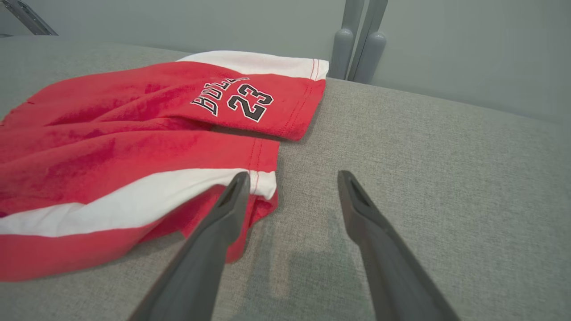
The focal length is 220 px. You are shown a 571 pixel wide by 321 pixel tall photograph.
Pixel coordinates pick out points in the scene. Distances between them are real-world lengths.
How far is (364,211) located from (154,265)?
15.9 centimetres

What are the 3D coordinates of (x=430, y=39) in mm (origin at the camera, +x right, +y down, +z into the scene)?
(291, -244, 435)

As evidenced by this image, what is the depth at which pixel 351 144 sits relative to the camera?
0.676 ft

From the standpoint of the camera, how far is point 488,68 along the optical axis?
1.475 feet

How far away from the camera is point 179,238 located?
0.548 feet

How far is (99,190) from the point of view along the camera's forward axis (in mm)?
157

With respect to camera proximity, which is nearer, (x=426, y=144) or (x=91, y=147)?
(x=91, y=147)

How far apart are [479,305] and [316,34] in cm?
52.2

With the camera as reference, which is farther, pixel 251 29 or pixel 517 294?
pixel 251 29

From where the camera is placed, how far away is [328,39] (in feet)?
1.629

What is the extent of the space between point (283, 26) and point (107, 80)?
406mm

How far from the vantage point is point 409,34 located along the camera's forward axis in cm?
44.0

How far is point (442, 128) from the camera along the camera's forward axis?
0.219 metres

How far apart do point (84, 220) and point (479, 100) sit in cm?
73.0

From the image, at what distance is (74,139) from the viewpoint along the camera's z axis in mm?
158

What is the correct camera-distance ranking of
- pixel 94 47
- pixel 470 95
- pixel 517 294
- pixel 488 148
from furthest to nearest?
pixel 470 95 → pixel 94 47 → pixel 488 148 → pixel 517 294

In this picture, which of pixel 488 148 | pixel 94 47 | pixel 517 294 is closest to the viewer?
pixel 517 294

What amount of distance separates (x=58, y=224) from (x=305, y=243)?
0.565 ft

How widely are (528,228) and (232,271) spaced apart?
0.236 m

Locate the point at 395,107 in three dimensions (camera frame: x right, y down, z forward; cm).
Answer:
(11.7, -5.6, 23.4)

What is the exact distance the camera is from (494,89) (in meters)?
0.484

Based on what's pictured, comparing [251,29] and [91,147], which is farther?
[251,29]

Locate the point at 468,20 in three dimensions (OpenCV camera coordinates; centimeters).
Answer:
(33.2, -25.5, 38.5)
